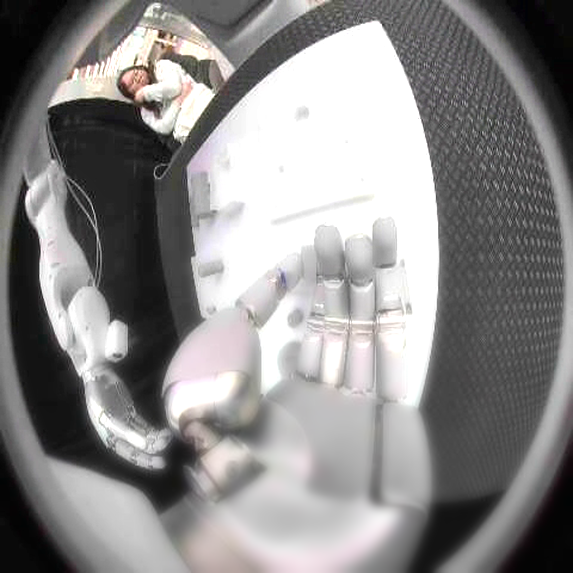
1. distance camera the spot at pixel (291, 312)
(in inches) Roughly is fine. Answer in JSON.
{"estimate_in": 7}
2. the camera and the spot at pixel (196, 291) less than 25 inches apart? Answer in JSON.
{"estimate": true}
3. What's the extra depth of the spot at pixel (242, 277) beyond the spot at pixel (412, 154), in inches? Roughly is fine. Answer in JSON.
{"estimate_in": 5}
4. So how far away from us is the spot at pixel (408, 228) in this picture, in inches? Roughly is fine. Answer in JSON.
{"estimate_in": 4}
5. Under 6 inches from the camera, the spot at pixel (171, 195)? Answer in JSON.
{"estimate": false}
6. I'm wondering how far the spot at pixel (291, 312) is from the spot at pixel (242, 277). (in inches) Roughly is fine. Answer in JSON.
{"estimate_in": 4}
